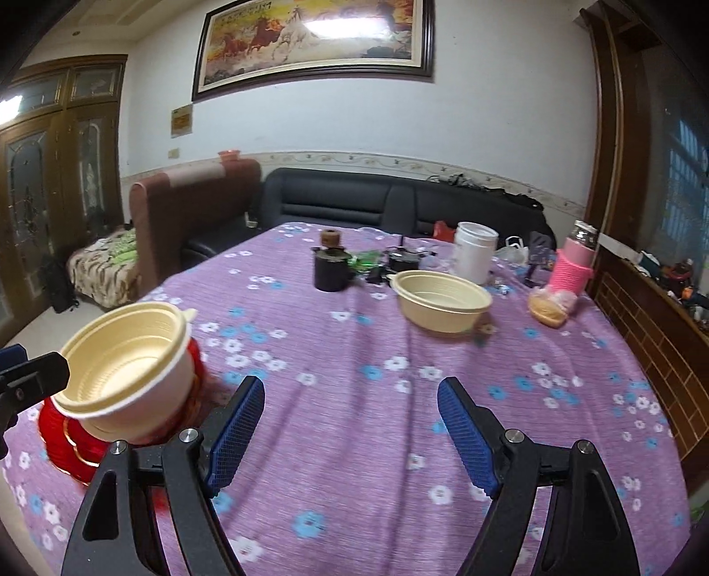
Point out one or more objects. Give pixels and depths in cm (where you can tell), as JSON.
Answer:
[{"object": "pink bottle", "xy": [571, 266], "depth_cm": 37.9}, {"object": "bowl", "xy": [119, 359], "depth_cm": 19.7}, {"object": "purple flowered cloth", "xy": [354, 354], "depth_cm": 30.6}, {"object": "wooden sideboard", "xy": [642, 319]}, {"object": "wrapped bun", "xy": [547, 308], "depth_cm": 38.5}, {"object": "white canister", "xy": [474, 257], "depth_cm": 46.4}]

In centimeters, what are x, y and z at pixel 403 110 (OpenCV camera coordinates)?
(32.9, -119.6, 133.5)

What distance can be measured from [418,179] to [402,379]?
1.490 m

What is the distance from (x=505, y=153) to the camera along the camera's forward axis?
1.282 metres

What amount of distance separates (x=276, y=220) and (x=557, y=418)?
5.274ft

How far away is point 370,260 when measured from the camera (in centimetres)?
48.2

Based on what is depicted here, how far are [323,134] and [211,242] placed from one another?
1001mm

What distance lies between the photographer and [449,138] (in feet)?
4.423

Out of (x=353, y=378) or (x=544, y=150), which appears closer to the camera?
(x=353, y=378)

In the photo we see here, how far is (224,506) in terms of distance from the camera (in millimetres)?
144

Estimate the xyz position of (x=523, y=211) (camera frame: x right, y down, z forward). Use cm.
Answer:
(98.4, -53.6, 125.2)

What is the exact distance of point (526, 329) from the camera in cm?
36.7

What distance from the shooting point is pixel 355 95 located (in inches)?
53.17

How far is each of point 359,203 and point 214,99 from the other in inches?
62.19

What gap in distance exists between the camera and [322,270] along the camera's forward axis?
0.421m

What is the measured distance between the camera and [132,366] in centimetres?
19.8

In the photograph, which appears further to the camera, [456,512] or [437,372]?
[437,372]
